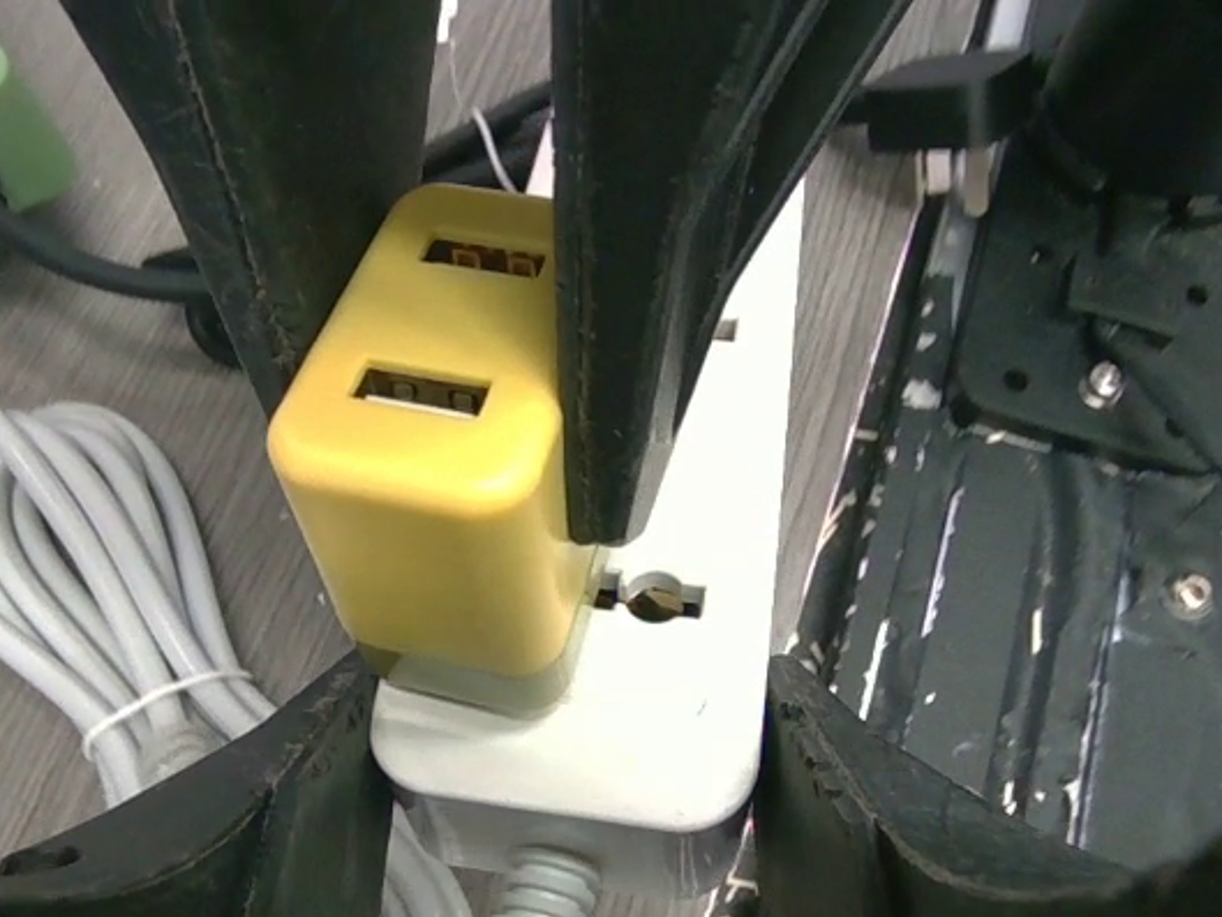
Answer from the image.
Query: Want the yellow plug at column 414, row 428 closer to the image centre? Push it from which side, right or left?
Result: left
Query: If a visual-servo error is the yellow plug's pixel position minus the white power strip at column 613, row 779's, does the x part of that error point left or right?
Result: left
